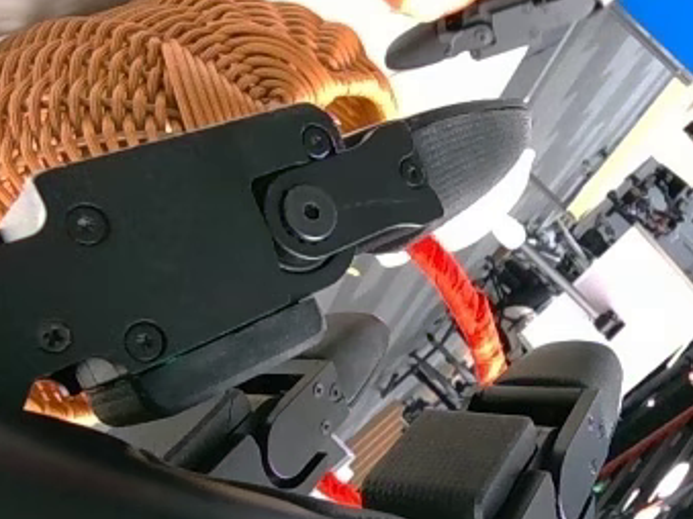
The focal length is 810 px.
which is nearer, the spot at x=565, y=90 or the basket at x=80, y=76 basket at x=80, y=76
How far is the spot at x=571, y=107 located from the basket at x=80, y=76 in centimetres? Roughly is fine. Just the number. 320
Say the depth of the spot at x=123, y=39. (in centimetres) Roughly is fine. Just the number. 26
does the spot at x=422, y=82 sit closer to the lens than the spot at x=685, y=401 does
Answer yes or no. yes
Distance from camera: which is greater, the spot at x=117, y=68 or the spot at x=268, y=17? spot at x=268, y=17
What is the depth value of the spot at x=571, y=107 in centimetres? Roughly is fine. Just the number. 324
